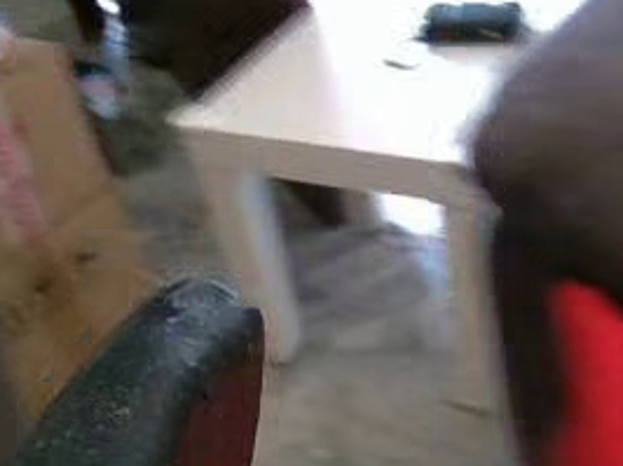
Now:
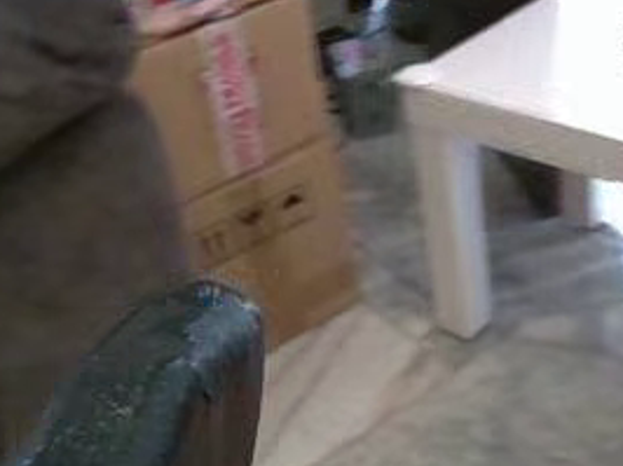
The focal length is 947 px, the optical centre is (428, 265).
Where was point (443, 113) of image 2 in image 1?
[232, 153]
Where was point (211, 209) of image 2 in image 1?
[2, 285]
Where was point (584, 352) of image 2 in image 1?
[398, 353]
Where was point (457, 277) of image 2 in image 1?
[266, 306]
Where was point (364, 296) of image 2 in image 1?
hidden
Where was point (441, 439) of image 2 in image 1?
out of view
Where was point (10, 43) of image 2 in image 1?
out of view
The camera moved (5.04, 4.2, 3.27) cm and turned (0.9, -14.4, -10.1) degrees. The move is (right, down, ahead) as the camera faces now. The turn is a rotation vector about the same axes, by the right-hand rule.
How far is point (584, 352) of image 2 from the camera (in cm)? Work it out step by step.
In image 1: (398, 353)
Lens distortion: small
Corrected for the turn = (398, 353) rotated by (-0.9, 14.4, 10.1) degrees = (621, 385)
Shift in x = 621 - 584 = 37 px
Pixels from centre = 621 - 428 = 193 px
Depth = (focal length * move right - pixels from centre * move ahead) / shift = (947 * 5.04 - 193 * 3.27) / 37 = (4772.88 - 631.11) / 37 = 4141.77 / 37 = 111.9 cm
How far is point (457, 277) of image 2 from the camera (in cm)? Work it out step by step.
In image 1: (266, 306)
Lens distortion: small
Corrected for the turn = (266, 306) rotated by (-0.9, 14.4, 10.1) degrees = (499, 312)
Shift in x = 499 - 457 = 42 px
Pixels from centre = 499 - 428 = 71 px
Depth = (focal length * move right - pixels from centre * move ahead) / shift = (947 * 5.04 - 71 * 3.27) / 42 = (4772.88 - 232.17) / 42 = 4540.71 / 42 = 108.1 cm
